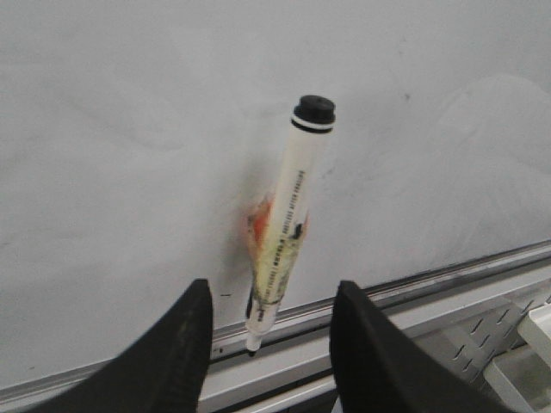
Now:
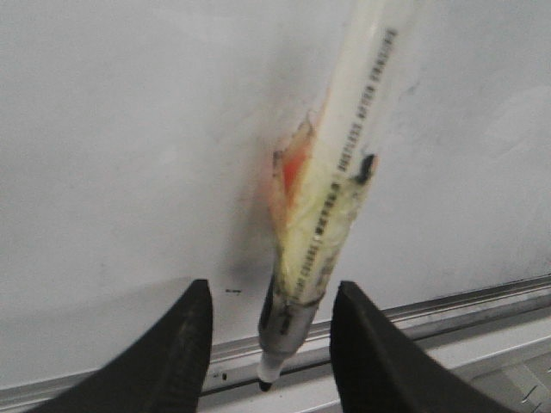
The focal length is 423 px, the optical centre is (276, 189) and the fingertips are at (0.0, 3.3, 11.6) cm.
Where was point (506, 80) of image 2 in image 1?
[391, 157]
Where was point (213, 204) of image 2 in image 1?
[214, 246]
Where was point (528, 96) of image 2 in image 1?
[407, 163]
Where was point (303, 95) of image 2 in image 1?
[264, 183]
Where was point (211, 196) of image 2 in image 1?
[212, 242]
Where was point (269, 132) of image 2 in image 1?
[245, 205]
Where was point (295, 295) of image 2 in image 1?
[265, 298]
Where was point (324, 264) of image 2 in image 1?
[280, 280]
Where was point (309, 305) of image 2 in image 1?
[274, 303]
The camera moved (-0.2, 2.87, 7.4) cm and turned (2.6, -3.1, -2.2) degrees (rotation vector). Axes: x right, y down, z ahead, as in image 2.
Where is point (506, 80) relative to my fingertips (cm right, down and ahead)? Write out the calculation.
Same point in image 1: (391, 157)
Lens distortion: small
Without the rotation = (391, 157) rotated by (-2.6, 3.1, 2.2) degrees = (416, 181)
Parallax in y = 181 − 80 = 101 px
Pixels from centre = 181 − 189 = -8 px
Depth = (focal length × move down − pixels from centre × move ahead) / parallax = (423 × 2.87 − (-8) × 7.4) / 101 = (1214.01 − (-59.2)) / 101 = 1273.21 / 101 = 12.6 cm
Right of the camera = (x − centre x) × depth / focal length = (506 − 276) × 12.6 / 423 = 6.9 cm
Down from the camera = (y − centre y) × depth / focal length = (80 − 189) × 12.6 / 423 = -3.2 cm
From the fingertips = (right, down, depth) − fingertips = (6.9, -3.2, 12.6) − (0.0, 3.3, 11.6) = (6.9, -6.5, 1.0) cm
If I closed now, would that point be between the fingertips? no
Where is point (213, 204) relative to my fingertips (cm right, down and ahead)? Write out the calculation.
Same point in image 1: (214, 246)
Lens distortion: small
Without the rotation = (214, 246) rotated by (-2.6, 3.1, 2.2) degrees = (234, 263)
Parallax in y = 263 − 204 = 59 px
Pixels from centre = 263 − 189 = 74 px
Depth = (focal length × move down − pixels from centre × move ahead) / parallax = (423 × 2.87 − 74 × 7.4) / 59 = (1214.01 − 547.6) / 59 = 666.41 / 59 = 11.3 cm
Right of the camera = (x − centre x) × depth / focal length = (213 − 276) × 11.3 / 423 = -1.7 cm
Down from the camera = (y − centre y) × depth / focal length = (204 − 189) × 11.3 / 423 = 0.4 cm
From the fingertips = (right, down, depth) − fingertips = (-1.7, 0.4, 11.3) − (0.0, 3.3, 11.6) = (-1.7, -2.9, -0.3) cm
If I closed now, would that point be between the fingertips? no
